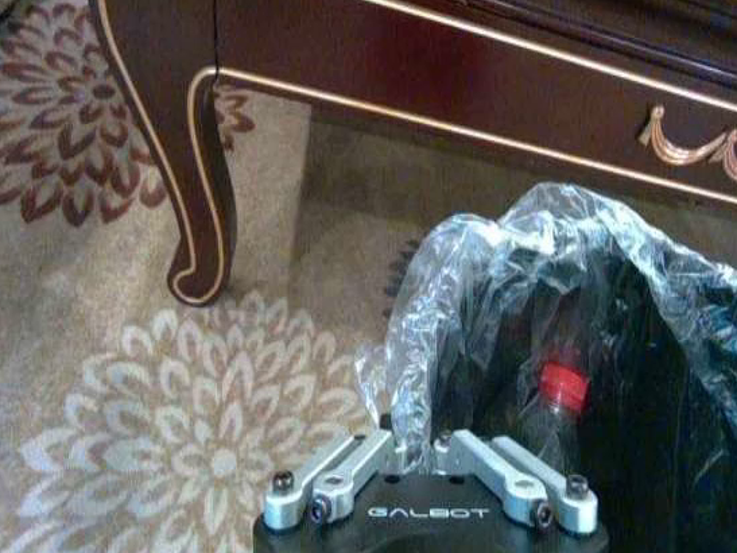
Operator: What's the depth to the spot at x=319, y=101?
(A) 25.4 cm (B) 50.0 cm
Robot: (B) 50.0 cm
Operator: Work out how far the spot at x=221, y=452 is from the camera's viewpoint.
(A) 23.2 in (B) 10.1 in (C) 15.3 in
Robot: (A) 23.2 in
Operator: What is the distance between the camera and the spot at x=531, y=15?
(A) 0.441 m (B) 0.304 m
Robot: (A) 0.441 m
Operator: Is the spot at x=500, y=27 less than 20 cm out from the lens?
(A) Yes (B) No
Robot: (B) No
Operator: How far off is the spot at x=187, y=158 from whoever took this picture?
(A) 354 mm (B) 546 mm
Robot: (B) 546 mm
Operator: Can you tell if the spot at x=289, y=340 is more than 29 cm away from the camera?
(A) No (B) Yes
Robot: (B) Yes
